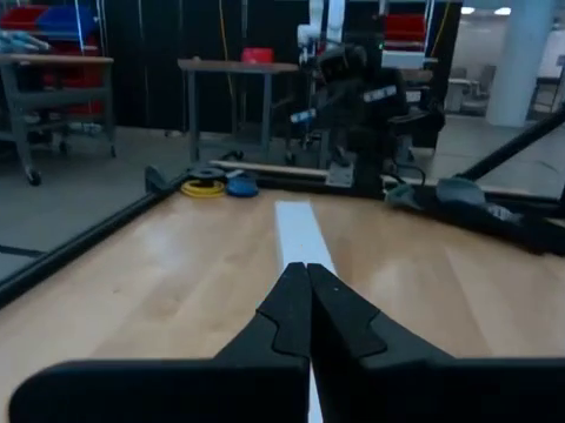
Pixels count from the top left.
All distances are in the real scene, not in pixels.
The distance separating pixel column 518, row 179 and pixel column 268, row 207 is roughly 3.34 m.
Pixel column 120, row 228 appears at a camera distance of 0.56 m.
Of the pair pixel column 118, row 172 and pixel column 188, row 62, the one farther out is pixel column 118, row 172.
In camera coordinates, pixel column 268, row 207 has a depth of 0.67 m.
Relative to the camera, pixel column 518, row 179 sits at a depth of 3.29 m.
